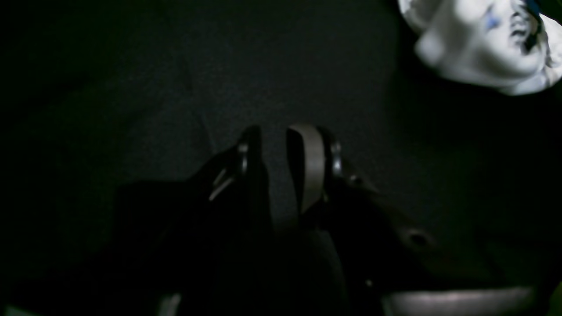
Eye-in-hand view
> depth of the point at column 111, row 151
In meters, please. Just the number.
0.159
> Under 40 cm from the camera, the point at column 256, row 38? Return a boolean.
true
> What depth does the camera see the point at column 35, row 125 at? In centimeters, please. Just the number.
15.4
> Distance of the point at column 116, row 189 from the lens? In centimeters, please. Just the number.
15.3
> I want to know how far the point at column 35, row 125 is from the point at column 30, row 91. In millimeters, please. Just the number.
26
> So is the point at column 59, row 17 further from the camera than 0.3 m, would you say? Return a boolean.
false
